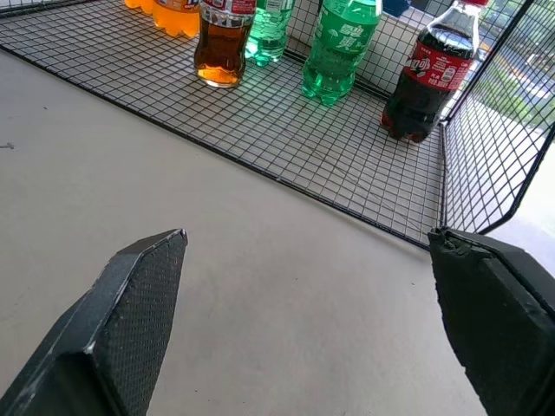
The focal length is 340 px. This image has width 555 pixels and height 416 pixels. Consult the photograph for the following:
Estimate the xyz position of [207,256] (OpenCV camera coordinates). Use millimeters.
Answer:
(-41, 30, 211)

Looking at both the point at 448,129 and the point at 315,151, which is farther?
the point at 448,129

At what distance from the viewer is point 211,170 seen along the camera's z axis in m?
0.268

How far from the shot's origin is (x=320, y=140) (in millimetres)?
344

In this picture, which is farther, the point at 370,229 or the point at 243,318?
the point at 370,229

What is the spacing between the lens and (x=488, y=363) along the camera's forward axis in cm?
7.2

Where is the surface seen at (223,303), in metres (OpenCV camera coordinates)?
(-0.028, 0.053, 0.191)

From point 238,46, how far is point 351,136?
0.149 metres

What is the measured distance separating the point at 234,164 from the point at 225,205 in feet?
0.161

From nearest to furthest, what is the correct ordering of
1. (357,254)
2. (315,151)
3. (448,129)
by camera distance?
(357,254) → (315,151) → (448,129)

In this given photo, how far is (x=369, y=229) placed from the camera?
0.872 feet

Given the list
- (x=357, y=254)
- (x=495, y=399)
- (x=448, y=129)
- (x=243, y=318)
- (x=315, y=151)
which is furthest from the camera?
(x=448, y=129)

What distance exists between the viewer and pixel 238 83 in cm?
37.7

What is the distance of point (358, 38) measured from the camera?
1.129ft

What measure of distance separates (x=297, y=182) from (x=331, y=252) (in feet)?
0.239

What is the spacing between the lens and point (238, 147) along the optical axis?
0.300 m

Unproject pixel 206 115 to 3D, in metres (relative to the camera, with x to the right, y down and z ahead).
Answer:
(-0.064, -0.087, 0.323)

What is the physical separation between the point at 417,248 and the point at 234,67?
25.0 centimetres

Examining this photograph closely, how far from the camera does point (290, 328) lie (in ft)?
0.623

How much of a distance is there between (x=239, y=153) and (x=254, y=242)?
97 millimetres

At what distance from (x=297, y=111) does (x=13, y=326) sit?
1.016ft

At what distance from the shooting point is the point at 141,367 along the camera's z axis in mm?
70

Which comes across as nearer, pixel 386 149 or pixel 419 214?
pixel 419 214
